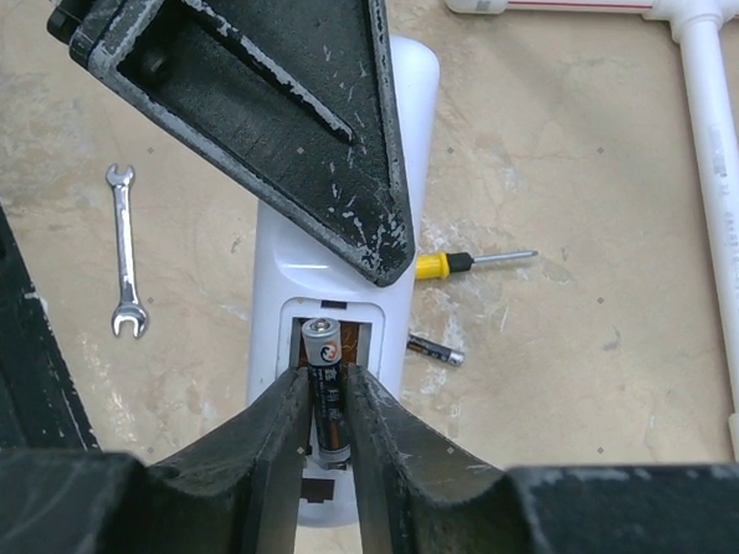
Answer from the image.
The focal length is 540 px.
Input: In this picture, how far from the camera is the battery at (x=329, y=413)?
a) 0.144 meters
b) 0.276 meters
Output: a
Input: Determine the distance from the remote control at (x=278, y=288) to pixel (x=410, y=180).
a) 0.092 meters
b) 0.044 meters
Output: b
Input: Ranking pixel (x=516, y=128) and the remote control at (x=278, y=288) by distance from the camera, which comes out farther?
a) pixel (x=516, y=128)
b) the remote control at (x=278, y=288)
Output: a
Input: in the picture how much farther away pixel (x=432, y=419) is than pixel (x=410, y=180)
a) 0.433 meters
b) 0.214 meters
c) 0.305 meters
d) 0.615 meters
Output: b
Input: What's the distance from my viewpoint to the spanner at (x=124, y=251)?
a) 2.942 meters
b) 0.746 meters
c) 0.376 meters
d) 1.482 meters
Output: c
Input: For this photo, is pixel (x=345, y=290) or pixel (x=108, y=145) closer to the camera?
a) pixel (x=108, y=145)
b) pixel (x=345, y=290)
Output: b
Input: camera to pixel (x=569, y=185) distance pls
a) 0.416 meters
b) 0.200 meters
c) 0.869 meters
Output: a
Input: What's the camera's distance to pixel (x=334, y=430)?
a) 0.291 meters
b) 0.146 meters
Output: b
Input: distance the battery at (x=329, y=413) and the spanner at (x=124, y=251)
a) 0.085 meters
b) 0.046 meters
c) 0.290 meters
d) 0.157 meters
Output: c
